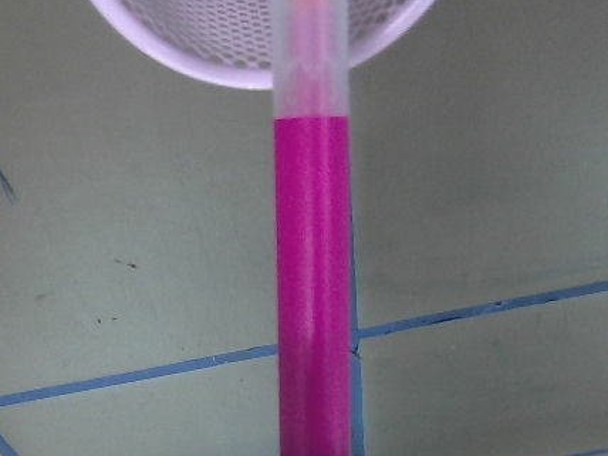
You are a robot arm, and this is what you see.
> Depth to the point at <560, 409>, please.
roughly 516 millimeters
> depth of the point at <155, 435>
roughly 447 millimeters
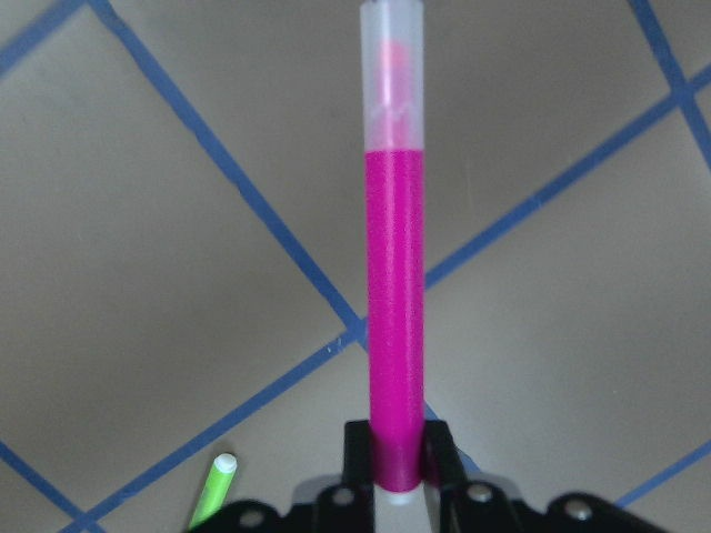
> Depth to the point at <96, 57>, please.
roughly 274 millimeters
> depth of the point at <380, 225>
roughly 134 millimeters
